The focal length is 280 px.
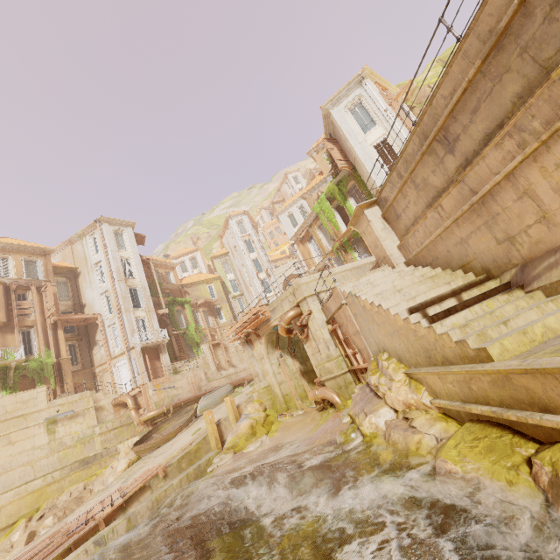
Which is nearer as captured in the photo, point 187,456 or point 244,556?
point 244,556

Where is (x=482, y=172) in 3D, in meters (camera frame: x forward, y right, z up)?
(6.39, 4.62, 2.45)

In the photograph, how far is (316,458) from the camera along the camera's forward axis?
9570 mm

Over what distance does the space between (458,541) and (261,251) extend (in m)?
44.0

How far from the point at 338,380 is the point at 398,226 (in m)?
7.20

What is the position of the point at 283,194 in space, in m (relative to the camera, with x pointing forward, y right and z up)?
(74.75, 0.82, 22.78)

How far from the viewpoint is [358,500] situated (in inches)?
231

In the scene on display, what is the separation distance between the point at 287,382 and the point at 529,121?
16.6m

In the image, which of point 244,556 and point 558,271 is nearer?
point 558,271

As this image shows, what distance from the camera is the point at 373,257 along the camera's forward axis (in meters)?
16.5

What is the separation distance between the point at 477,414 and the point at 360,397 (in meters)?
4.85

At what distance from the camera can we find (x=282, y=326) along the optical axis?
48.3 ft

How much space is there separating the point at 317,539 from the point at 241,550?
7.47 ft

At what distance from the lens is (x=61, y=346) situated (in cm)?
2673

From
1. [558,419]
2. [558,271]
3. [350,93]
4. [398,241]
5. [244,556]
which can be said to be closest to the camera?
[558,419]

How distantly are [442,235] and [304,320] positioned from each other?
8.22 metres

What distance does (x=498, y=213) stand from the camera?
252 inches

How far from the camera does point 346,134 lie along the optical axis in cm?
2105

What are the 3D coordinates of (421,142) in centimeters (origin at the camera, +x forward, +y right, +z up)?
(799, 403, 393)

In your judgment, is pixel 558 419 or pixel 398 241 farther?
pixel 398 241

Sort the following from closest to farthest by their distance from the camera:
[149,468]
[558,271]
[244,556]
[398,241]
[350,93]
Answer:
1. [558,271]
2. [244,556]
3. [398,241]
4. [149,468]
5. [350,93]

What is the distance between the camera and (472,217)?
23.2 ft

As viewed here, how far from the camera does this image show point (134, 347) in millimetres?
27984
